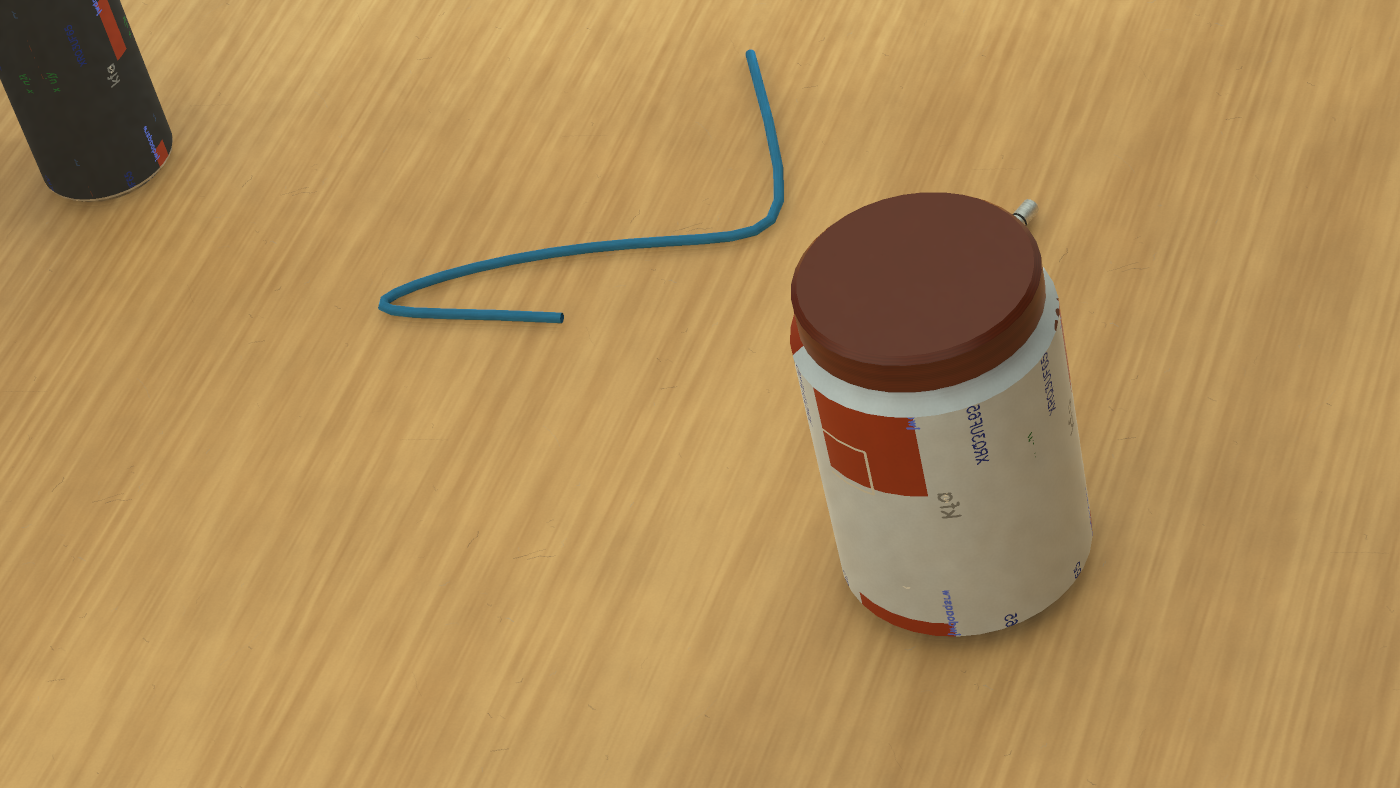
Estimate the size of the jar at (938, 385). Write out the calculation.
True size ≈ 13.9 cm
Edges: (895, 196), (995, 630)
Size in the image = √((995 - 895)² + (630 - 196)²) = 445 px
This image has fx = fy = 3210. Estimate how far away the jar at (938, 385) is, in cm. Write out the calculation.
Depth = focal length · true size / size in the image = 3210 · 13.9 / 445 = 100.3 cm
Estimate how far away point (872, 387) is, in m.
0.94
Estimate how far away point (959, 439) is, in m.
0.94
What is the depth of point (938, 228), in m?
0.96
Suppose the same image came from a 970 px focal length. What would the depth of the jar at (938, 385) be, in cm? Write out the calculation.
Depth = focal length · true size / size in the image = 970 · 13.9 / 445 = 30.3 cm
